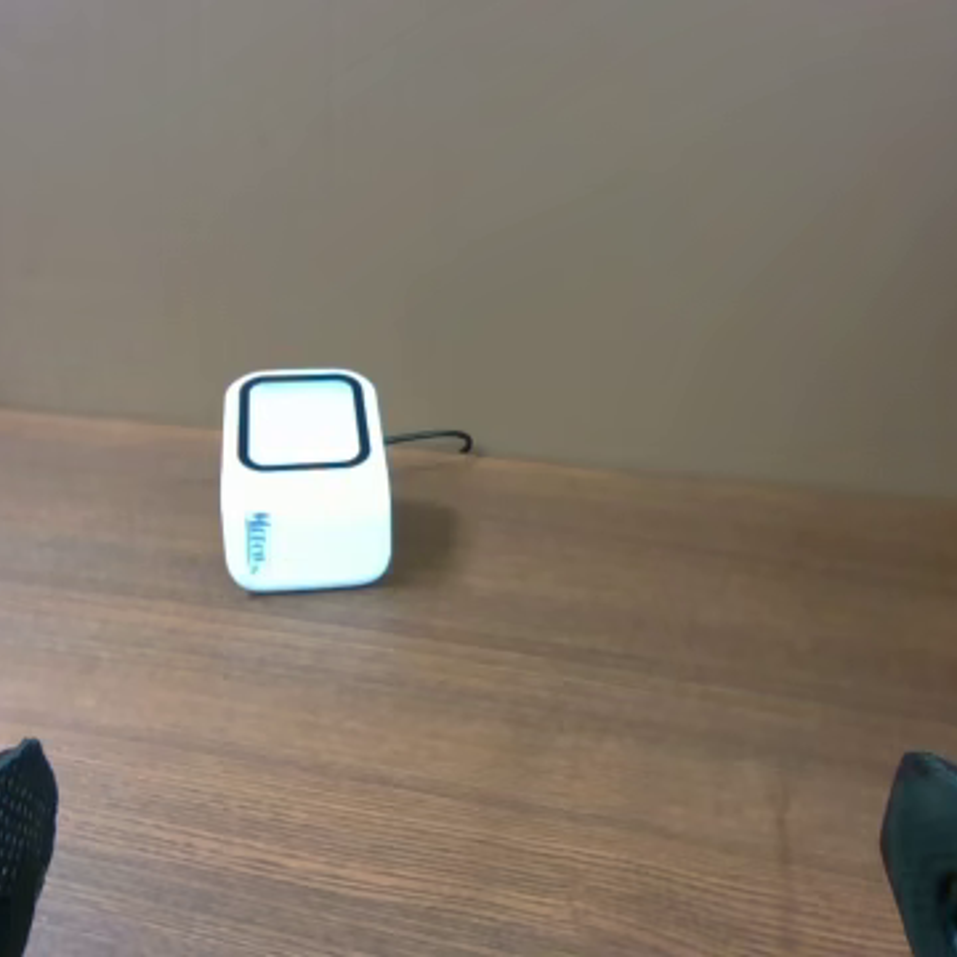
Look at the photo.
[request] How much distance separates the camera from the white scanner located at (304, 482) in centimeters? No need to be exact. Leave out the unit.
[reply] 46
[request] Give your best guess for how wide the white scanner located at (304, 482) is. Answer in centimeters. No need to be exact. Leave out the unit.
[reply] 9
